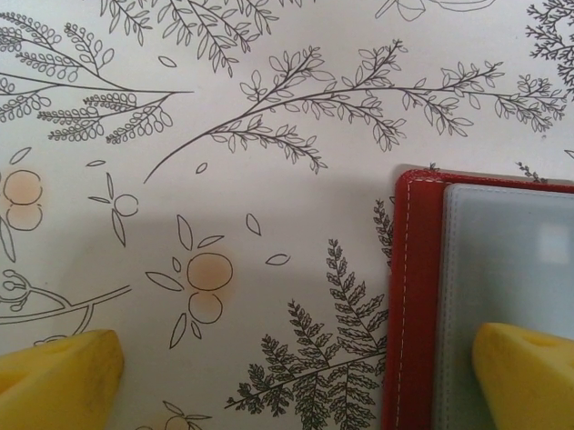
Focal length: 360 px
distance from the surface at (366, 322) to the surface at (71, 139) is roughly 0.100 m
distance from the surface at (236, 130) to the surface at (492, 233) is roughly 0.078 m
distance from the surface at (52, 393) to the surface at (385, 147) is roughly 0.101 m
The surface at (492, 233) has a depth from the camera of 0.097 m.
